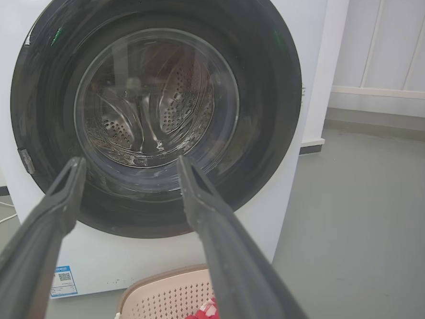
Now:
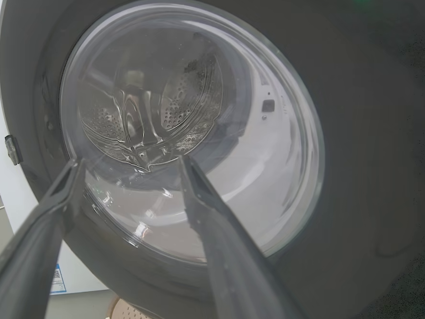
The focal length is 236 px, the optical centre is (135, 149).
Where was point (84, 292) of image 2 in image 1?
[94, 293]
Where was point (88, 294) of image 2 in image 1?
[98, 295]
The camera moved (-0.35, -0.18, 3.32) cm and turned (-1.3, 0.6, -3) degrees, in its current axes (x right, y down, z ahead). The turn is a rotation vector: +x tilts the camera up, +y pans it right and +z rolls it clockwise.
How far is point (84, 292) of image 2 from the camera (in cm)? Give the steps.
In image 1: (94, 293)
Lens distortion: small
Corrected for the turn = (94, 293) rotated by (1.3, -0.6, 3) degrees = (85, 284)
Parallax in y = 284 - 292 = -8 px, too small to triangulate
Estimated depth ≈ 61.7 cm
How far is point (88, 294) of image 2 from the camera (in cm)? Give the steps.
In image 1: (98, 295)
Lens distortion: small
Corrected for the turn = (98, 295) rotated by (1.3, -0.6, 3) degrees = (89, 286)
Parallax in y = 286 - 294 = -8 px, too small to triangulate
Estimated depth ≈ 61.2 cm
